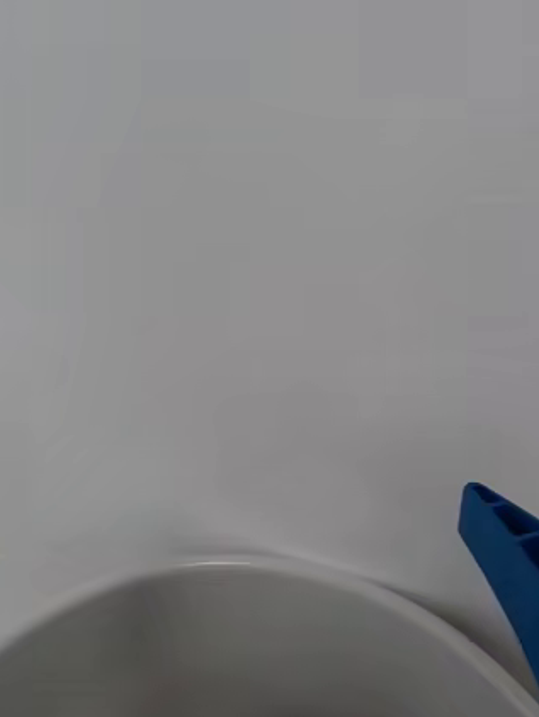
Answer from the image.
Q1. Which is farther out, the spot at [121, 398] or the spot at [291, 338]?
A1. the spot at [121, 398]

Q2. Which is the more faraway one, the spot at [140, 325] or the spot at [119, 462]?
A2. the spot at [119, 462]

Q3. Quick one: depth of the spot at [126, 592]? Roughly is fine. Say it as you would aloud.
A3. nine inches

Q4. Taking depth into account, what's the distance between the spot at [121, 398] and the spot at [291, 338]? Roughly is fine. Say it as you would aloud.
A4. three inches

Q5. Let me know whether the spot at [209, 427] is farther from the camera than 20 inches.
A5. nope

